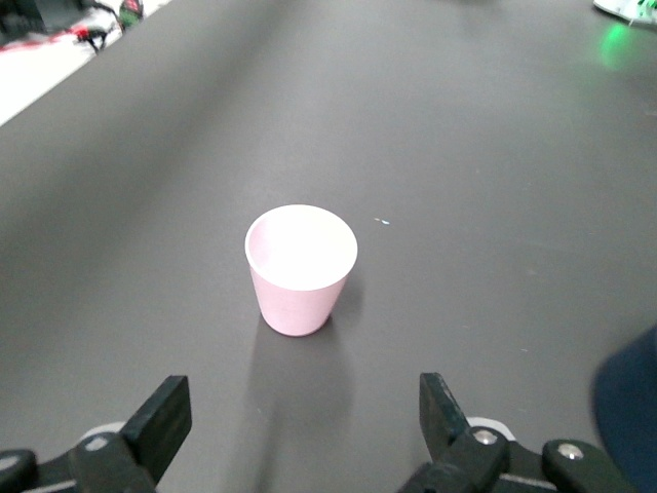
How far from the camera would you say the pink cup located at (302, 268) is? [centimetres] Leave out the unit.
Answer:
32.1
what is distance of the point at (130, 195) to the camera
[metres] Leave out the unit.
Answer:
0.389
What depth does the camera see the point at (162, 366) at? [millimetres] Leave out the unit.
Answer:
285
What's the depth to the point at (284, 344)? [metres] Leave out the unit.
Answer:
0.309
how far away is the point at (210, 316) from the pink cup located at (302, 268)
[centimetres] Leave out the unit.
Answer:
8.2
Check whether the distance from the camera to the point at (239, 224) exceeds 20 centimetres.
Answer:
yes
